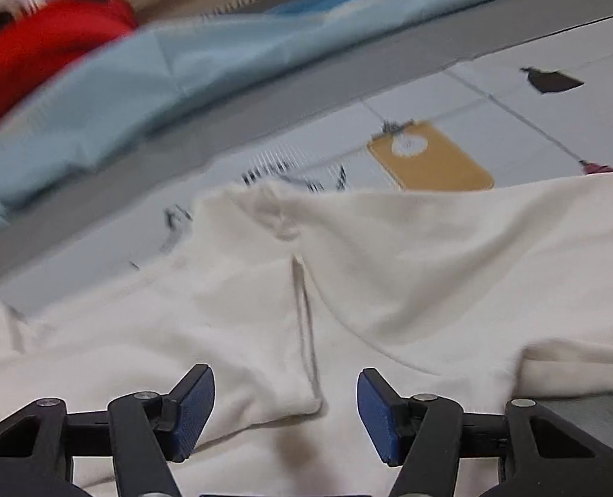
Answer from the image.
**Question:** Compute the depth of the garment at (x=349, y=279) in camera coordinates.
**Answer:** ~0.248m

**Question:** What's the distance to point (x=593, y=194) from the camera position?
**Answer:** ~0.245m

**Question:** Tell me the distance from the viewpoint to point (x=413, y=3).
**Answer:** ~0.563m

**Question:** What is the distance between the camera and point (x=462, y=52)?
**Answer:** ~0.445m

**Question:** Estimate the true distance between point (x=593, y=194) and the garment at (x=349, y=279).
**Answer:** ~0.174m

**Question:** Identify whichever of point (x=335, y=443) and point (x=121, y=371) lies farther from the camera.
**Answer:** point (x=121, y=371)

